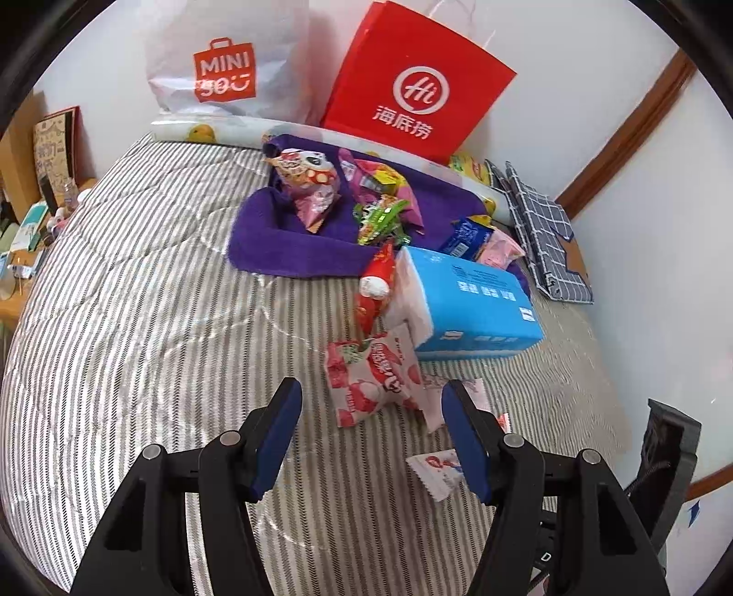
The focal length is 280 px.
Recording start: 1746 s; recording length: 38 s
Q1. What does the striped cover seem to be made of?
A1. Quilted fabric

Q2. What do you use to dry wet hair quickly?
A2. A hair dryer

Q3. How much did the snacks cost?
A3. The photo doesn't show what the snacks cost, so I can't tell.

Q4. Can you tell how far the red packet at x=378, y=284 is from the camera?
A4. roughly 8.2 inches

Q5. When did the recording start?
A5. The recording started at 1746 s.

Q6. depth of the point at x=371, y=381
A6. roughly 7.4 inches

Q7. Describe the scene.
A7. A black two-fingered gripper reaches over a bed with a striped cover, where wrapped snacks and a box are scattered. Some of the snacks rest on a folded cloth. Two shopping bags stand against the wall at the back.

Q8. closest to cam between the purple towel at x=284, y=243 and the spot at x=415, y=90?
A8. the purple towel at x=284, y=243

